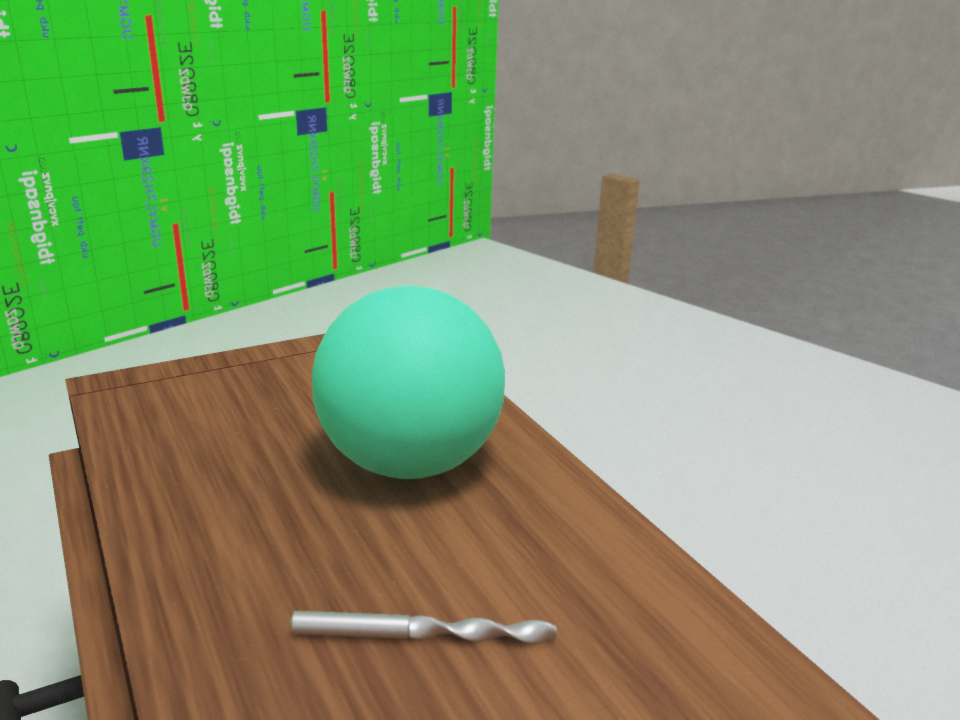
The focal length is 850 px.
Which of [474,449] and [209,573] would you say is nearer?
[209,573]

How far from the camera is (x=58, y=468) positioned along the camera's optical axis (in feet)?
1.092

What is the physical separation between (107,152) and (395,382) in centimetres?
56.8

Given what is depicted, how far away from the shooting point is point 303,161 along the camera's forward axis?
2.823ft

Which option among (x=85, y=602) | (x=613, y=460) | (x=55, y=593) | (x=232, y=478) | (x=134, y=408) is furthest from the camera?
(x=613, y=460)

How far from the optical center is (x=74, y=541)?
0.293 m

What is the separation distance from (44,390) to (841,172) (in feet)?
13.209

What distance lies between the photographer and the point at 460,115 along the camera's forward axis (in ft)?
3.274

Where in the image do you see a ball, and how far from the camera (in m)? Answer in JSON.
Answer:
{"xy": [408, 382], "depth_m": 0.261}

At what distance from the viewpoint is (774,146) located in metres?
3.840

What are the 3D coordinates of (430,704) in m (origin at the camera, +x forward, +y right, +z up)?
(0.211, -0.012, -0.086)

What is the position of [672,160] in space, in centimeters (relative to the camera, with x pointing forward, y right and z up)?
(369.9, 83.9, 86.9)

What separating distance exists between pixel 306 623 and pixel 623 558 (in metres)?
0.099

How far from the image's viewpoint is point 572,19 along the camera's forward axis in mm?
3291

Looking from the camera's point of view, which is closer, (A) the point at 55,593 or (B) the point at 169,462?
(B) the point at 169,462

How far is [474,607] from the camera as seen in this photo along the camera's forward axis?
0.243 metres

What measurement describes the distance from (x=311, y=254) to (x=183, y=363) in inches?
21.44

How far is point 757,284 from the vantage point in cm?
290.6
